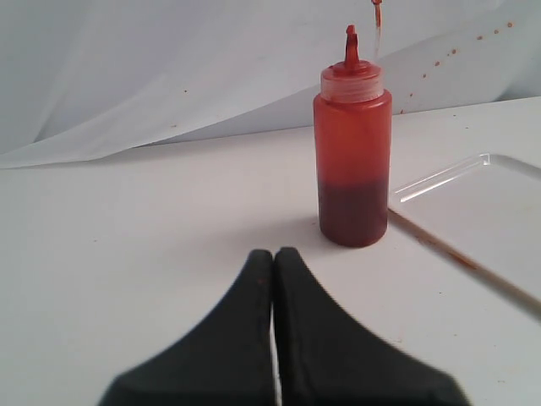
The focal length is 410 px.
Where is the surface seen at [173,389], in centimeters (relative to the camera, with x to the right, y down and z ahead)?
(-1.3, 2.8, 5.8)

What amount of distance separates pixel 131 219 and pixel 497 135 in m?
0.514

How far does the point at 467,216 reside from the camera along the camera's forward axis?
444 millimetres

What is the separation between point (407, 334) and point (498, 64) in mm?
535

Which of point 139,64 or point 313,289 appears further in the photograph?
point 139,64

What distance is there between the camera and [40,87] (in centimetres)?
58.1

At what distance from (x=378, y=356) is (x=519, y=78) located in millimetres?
766

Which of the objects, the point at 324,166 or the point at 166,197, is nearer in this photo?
the point at 324,166

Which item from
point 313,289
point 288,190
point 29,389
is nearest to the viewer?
point 313,289

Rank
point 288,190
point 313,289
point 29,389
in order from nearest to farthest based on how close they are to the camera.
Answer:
point 313,289 < point 29,389 < point 288,190

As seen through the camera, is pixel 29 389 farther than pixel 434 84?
No

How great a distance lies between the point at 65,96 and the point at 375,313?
50.5 cm

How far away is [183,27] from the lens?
0.551 metres

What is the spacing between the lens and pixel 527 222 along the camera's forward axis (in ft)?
1.398

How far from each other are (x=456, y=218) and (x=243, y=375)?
43.0 centimetres

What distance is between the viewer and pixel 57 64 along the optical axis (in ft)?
1.853

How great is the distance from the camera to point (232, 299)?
0.296 ft

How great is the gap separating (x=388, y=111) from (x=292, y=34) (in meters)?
0.277

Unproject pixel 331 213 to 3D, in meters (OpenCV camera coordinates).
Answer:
(0.062, 0.029, 0.410)

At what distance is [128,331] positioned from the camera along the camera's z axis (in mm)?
353

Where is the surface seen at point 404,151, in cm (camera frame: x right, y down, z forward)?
(19.0, -4.6, 58.6)

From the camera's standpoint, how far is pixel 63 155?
64.6 cm

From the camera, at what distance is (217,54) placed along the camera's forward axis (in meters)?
0.580
